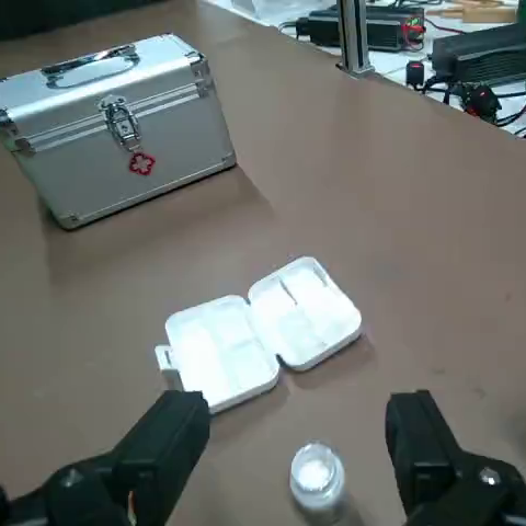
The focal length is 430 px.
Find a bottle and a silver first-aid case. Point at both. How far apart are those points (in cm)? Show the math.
Bottle: pixel (317, 477), depth ~ 24.3 cm
Silver first-aid case: pixel (107, 125), depth ~ 49.6 cm
Offset across the image ~ 38.3 cm
Depth offset = 49.6 - 24.3 = 25.3 cm
Straight-line distance = sqrt(offset across the image**2 + depth offset**2) = sqrt(38.3**2 + 25.3**2) = 45.9 cm
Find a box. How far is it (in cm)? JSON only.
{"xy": [262, 345], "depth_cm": 36.2}
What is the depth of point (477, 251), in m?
0.43
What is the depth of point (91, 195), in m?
0.54
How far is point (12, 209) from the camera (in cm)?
61.5
